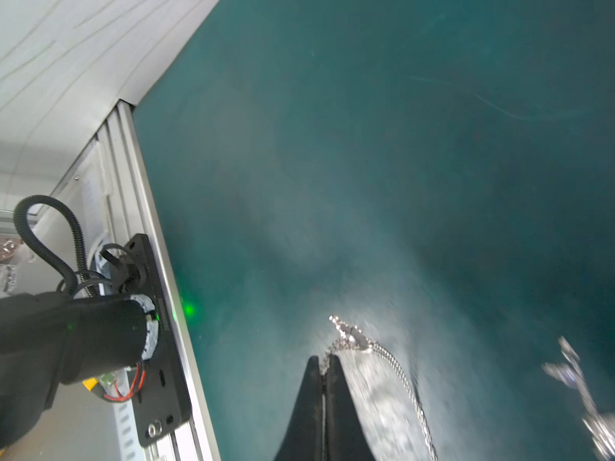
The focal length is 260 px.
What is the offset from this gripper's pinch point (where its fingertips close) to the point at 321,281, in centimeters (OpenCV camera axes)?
(0.7, -1.2, 10.6)

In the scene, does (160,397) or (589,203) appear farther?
(160,397)

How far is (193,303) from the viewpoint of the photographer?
26.9cm

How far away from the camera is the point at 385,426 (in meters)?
0.167

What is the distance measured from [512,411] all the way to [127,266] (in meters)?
0.355

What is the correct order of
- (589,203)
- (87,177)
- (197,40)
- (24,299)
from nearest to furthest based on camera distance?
(589,203), (24,299), (197,40), (87,177)

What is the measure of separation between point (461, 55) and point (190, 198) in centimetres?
27.6

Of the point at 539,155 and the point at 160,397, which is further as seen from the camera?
the point at 160,397

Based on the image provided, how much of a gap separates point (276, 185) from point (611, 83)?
8.74 inches

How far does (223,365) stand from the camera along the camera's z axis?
0.239 meters

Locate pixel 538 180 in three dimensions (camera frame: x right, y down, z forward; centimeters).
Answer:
(13.4, -2.7, 14.3)

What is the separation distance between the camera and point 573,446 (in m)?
0.124

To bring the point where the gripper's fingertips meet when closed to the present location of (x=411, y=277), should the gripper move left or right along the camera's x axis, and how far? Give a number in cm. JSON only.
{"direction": "right", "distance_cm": 6.5}

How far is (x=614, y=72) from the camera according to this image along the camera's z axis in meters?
0.132

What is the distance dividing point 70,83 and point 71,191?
16.7 centimetres

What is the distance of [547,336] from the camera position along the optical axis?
13.4 centimetres

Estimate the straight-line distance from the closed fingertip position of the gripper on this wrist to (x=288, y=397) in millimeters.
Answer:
130

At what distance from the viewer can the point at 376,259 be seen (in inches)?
7.21

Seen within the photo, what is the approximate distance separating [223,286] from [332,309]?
11.4 centimetres

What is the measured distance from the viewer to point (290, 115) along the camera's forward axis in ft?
0.782

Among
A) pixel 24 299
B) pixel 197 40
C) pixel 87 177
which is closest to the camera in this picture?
pixel 24 299

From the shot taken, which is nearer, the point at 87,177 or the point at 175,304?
the point at 175,304

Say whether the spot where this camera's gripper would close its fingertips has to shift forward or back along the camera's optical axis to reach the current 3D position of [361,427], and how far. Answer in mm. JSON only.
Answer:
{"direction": "back", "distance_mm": 30}

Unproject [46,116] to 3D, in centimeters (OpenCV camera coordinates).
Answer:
(-34.8, -14.2, 35.8)

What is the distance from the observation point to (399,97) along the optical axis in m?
0.189

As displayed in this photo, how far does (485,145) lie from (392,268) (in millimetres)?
93

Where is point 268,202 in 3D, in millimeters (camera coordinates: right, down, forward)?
(-35, -24, 238)
